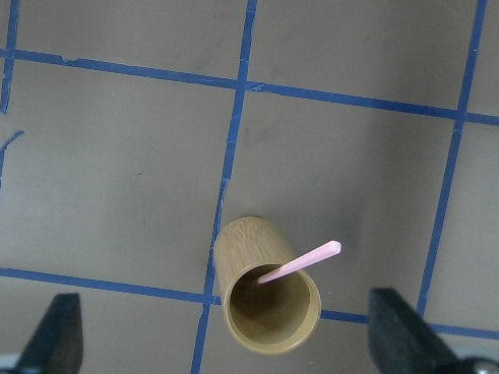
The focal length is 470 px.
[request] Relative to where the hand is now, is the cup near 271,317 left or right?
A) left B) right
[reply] B
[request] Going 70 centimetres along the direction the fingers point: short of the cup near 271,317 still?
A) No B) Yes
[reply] A
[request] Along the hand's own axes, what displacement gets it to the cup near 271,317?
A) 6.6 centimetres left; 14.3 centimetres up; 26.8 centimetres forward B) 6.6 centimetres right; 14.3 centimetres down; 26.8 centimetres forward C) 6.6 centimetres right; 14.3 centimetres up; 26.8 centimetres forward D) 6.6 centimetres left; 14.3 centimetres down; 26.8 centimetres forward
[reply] B
